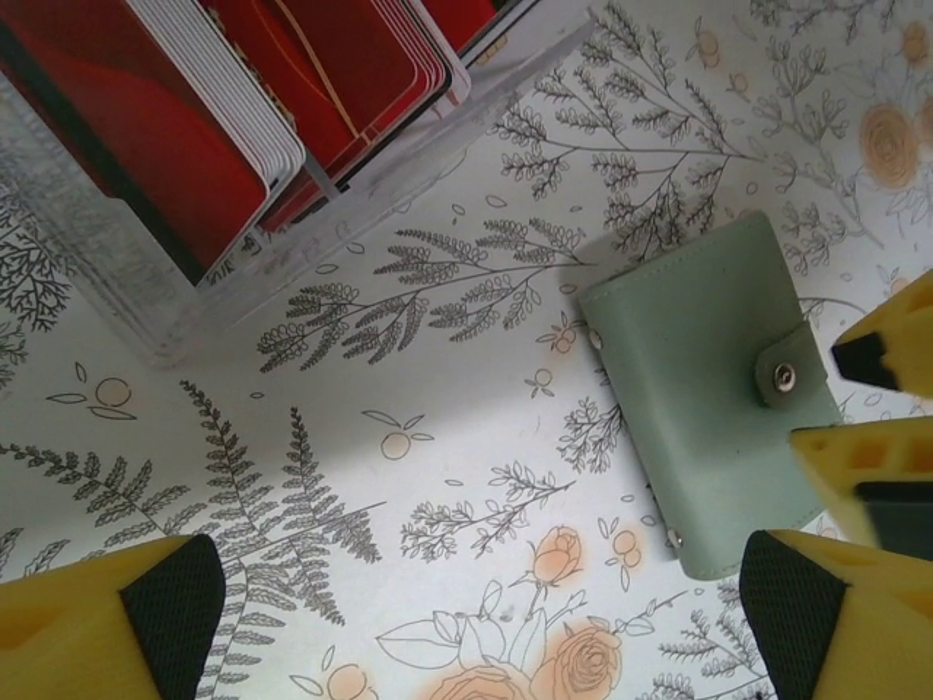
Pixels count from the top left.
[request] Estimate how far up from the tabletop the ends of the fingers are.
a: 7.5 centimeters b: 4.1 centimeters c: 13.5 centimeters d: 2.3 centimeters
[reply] a: 7.5 centimeters
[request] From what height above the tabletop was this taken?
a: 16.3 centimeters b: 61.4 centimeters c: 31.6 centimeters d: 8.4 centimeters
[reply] a: 16.3 centimeters
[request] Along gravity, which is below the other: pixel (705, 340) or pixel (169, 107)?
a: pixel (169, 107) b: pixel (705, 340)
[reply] b: pixel (705, 340)
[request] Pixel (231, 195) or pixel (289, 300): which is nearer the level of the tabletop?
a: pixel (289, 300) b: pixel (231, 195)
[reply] a: pixel (289, 300)
